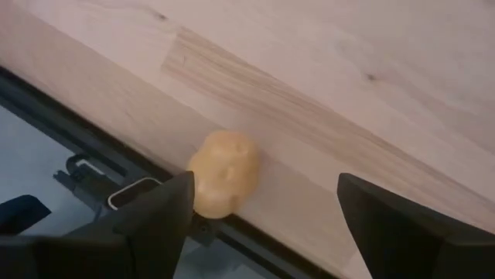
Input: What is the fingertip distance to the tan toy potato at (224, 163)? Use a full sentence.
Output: From the fingertips, the distance to the tan toy potato at (224, 163) comes to 4.4 cm.
